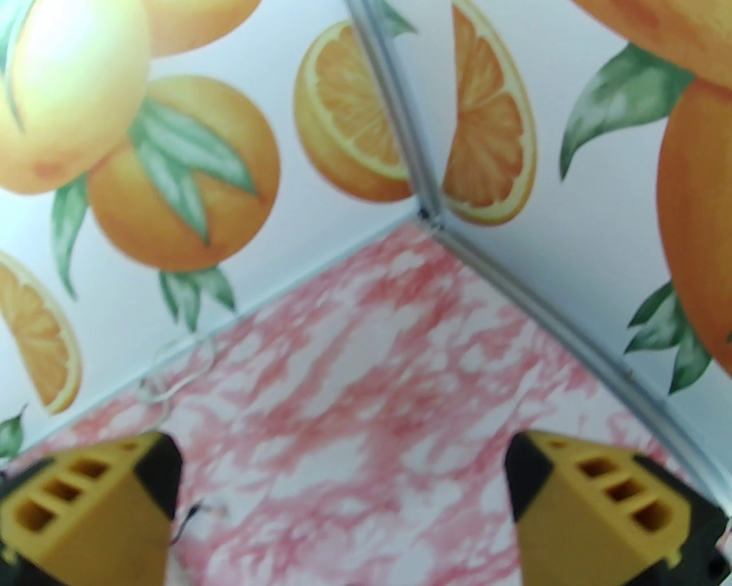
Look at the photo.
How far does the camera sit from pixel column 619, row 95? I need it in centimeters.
19.8 cm
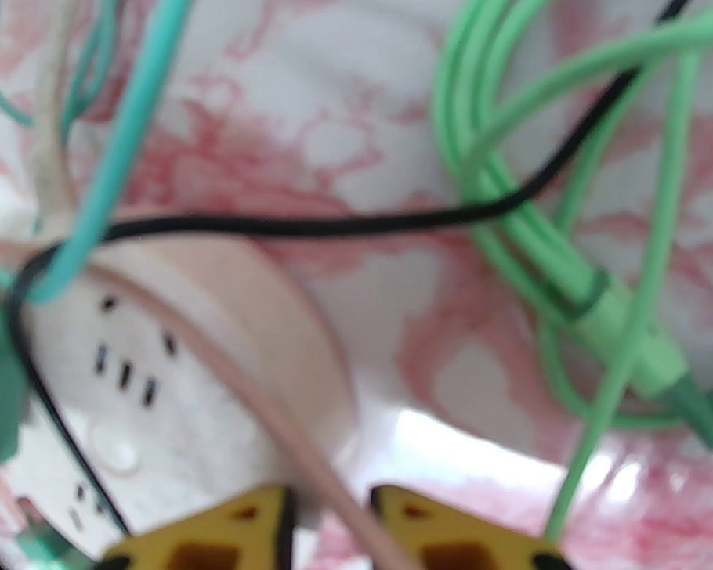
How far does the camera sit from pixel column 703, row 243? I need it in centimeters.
7.9 cm
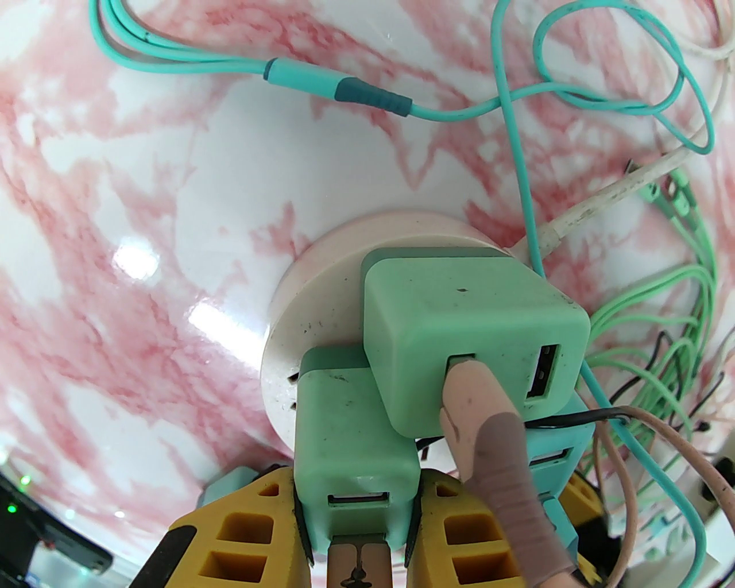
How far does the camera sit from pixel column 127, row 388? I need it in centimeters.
14.5 cm
